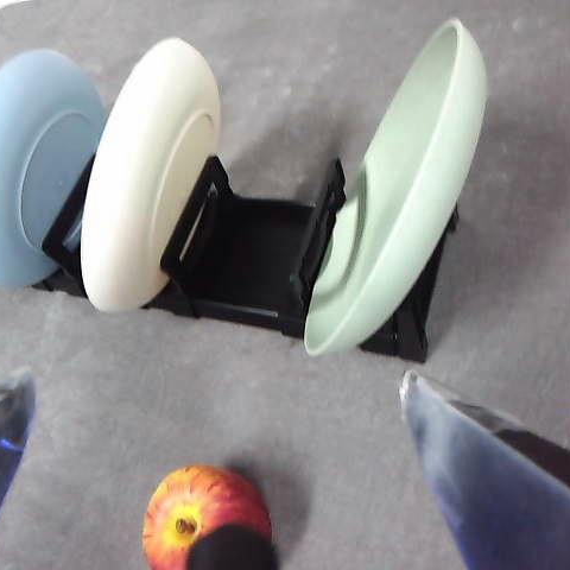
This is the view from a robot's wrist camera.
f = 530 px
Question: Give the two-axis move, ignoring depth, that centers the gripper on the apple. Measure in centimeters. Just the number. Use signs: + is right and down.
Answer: [-1.3, 14.9]

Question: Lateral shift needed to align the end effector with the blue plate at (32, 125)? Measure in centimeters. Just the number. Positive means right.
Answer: -13.6

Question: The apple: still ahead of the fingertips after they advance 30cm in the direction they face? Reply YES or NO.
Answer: NO

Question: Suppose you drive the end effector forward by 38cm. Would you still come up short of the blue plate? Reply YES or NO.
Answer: NO

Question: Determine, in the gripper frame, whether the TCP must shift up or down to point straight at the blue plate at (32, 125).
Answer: up

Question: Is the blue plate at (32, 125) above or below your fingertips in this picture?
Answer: above

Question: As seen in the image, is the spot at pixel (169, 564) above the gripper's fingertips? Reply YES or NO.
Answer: NO

